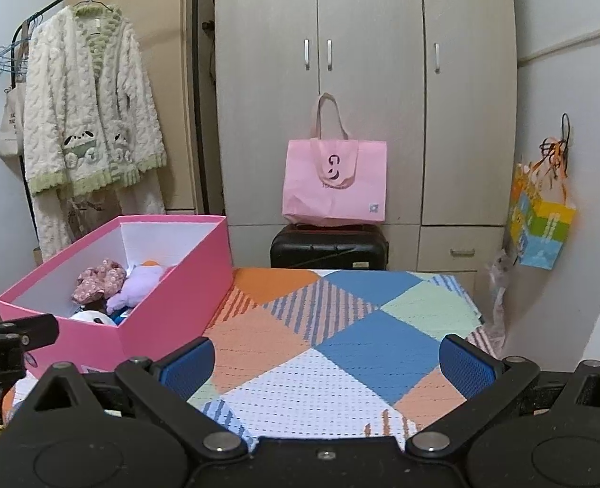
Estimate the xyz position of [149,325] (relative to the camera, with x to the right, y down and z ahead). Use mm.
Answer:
(-138, 71, 294)

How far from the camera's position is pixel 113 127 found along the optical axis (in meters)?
1.05

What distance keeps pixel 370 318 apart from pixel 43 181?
3.141 feet

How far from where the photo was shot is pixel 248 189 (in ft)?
4.06

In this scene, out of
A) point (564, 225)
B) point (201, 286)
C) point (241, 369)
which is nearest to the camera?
point (241, 369)

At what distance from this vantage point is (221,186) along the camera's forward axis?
1519mm

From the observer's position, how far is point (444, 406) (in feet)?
0.97

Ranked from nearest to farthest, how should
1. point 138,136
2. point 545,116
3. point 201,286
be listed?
point 201,286 < point 545,116 < point 138,136

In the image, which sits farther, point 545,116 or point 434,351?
point 545,116

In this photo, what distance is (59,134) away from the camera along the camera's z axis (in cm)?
84.3

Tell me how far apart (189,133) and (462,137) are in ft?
3.34

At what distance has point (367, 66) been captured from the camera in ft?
3.43

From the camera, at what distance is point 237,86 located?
111.2 cm

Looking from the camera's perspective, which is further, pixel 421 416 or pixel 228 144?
pixel 228 144

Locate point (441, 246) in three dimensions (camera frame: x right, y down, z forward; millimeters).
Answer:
(530, 6, 1252)

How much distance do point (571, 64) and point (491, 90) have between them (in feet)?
1.22

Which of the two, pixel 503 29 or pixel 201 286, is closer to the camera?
pixel 201 286

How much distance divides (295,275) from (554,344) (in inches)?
31.01

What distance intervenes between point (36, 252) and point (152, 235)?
1.20 meters

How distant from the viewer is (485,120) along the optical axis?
1.06 meters

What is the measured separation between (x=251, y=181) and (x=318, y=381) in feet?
3.18

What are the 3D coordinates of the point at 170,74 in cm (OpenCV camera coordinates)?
(-51.5, -66.3, 120.7)

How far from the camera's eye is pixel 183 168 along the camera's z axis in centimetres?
135.6
